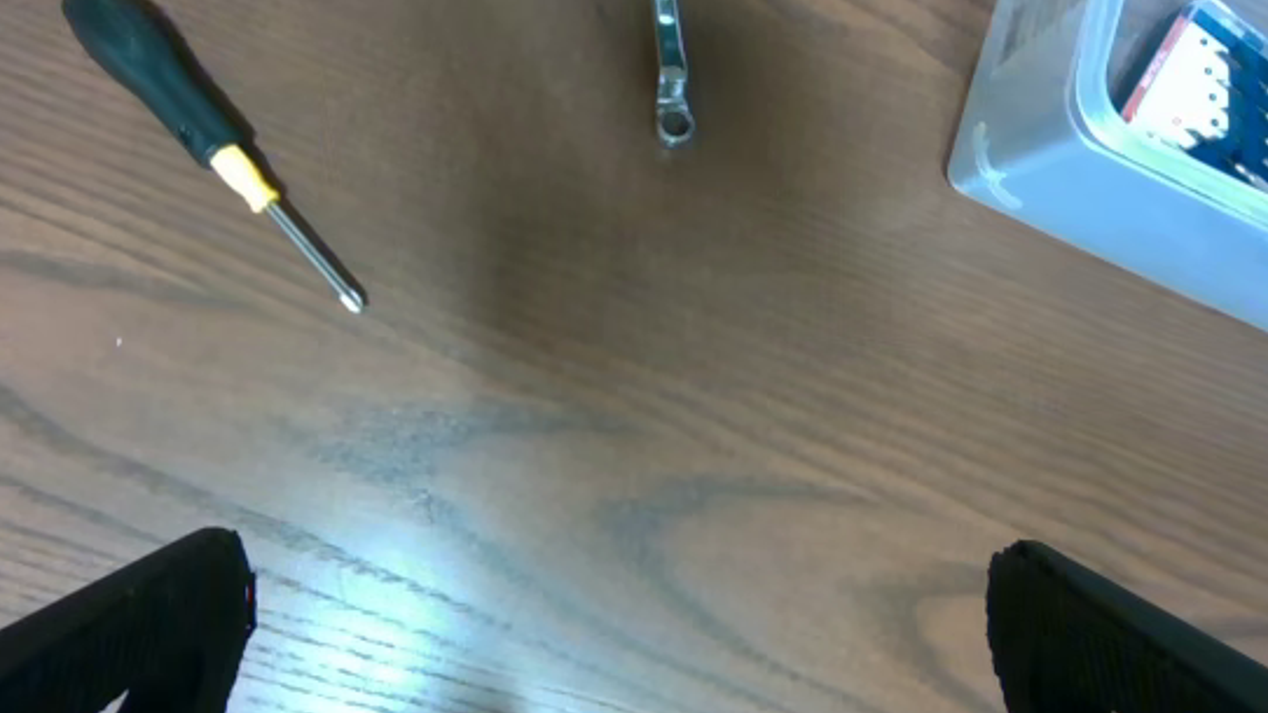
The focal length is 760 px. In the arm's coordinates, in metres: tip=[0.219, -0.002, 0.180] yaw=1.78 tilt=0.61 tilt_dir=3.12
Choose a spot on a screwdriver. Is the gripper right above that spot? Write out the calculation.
Screwdriver: pixel (127, 38)
Going straight down, the gripper lands at: (537, 466)
Error right in the picture ~ -0.148 m
Error up in the picture ~ 0.147 m
Picture right, in the arm's axes = (cos(yaw), sin(yaw)) = (cos(1.78), sin(1.78)) = (-0.208, 0.978)
Picture up, in the arm's axes = (-sin(yaw), cos(yaw)) = (-0.978, -0.208)
Move = error right * picture right + error up * picture up = -0.148 * (-0.208, 0.978) + 0.147 * (-0.978, -0.208) = (-0.113, -0.175) m
Goal = tip + move = (0.219, -0.002) + (-0.113, -0.175) = (0.106, -0.177) m
Distance to move = sqrt((-0.113)**2 + (-0.175)**2) = 0.208 m
Lined up (within 0.02 m)? 0.208 >= 0.02, so no
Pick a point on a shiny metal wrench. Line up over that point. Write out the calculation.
Shiny metal wrench: pixel (672, 111)
Going straight down, the gripper lands at: (537, 466)
Error right in the picture ~ 0.049 m
Error up in the picture ~ 0.139 m
Picture right, in the arm's axes = (cos(yaw), sin(yaw)) = (cos(1.78), sin(1.78)) = (-0.208, 0.978)
Picture up, in the arm's axes = (-sin(yaw), cos(yaw)) = (-0.978, -0.208)
Move = error right * picture right + error up * picture up = 0.049 * (-0.208, 0.978) + 0.139 * (-0.978, -0.208) = (-0.146, 0.019) m
Goal = tip + move = (0.219, -0.002) + (-0.146, 0.019) = (0.073, 0.017) m
Distance to move = sqrt((-0.146)**2 + 0.019**2) = 0.147 m
Already lined up (within 0.02 m)? 0.147 >= 0.02, so no
